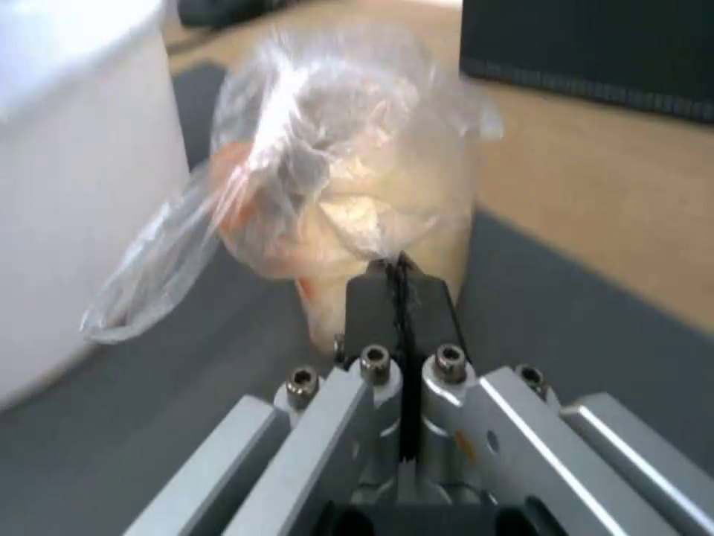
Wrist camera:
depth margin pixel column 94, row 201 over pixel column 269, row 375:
28 mm
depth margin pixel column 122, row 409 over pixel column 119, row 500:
21 mm
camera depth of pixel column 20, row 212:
152 mm
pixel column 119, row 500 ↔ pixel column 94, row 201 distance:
109 mm
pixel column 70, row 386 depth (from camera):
153 mm
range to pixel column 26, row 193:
151 mm
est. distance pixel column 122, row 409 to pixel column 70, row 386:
30 mm
